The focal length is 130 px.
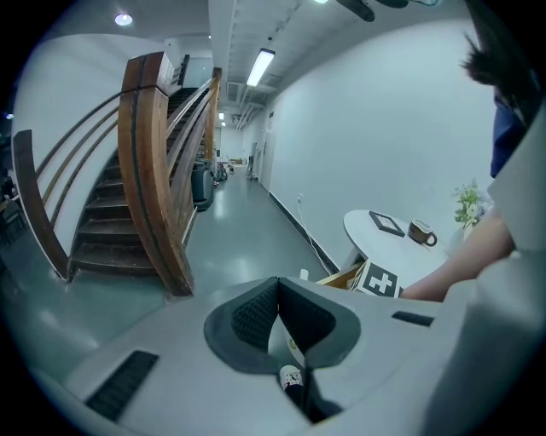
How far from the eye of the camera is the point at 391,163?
60.6 centimetres

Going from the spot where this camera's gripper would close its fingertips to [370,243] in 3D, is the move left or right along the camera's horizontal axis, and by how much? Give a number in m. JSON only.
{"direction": "right", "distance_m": 0.252}

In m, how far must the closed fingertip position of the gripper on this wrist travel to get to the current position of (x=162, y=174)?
0.625

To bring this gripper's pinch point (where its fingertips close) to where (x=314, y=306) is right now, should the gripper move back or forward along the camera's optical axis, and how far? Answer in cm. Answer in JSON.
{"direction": "back", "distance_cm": 4.9}

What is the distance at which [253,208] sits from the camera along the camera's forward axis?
6.910 feet

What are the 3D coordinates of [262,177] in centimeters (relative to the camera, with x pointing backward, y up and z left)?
(-322.9, 99.3, 34.2)

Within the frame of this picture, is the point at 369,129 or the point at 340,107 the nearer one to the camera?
the point at 369,129

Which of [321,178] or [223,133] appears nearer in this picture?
[321,178]

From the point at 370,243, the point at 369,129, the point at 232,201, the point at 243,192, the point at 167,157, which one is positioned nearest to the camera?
the point at 370,243

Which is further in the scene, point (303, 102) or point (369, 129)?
point (303, 102)

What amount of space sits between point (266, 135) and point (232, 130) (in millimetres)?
1675

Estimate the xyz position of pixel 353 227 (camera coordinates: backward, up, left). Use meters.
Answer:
(-0.371, -0.038, -0.247)

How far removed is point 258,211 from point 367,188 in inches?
60.39

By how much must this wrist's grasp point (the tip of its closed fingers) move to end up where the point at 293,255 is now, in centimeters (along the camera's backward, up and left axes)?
(-117.5, -35.1, -17.1)

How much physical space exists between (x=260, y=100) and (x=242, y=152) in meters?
1.762

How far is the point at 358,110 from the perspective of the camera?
2.402 ft

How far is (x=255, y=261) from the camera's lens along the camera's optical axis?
1.139 m

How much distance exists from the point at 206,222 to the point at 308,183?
1.356 meters

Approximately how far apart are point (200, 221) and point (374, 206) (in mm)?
1809

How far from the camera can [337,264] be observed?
3.513ft

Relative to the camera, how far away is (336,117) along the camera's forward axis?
0.951 metres

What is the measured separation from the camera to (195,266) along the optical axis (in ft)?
3.140

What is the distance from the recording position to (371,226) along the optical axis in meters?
0.394

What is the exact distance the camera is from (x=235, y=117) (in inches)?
136.99

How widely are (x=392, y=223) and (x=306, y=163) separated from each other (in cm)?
123.6

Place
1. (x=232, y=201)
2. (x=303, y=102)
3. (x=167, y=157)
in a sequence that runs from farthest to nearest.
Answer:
(x=232, y=201) → (x=303, y=102) → (x=167, y=157)

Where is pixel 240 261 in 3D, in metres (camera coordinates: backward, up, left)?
(-1.107, -0.419, 0.321)
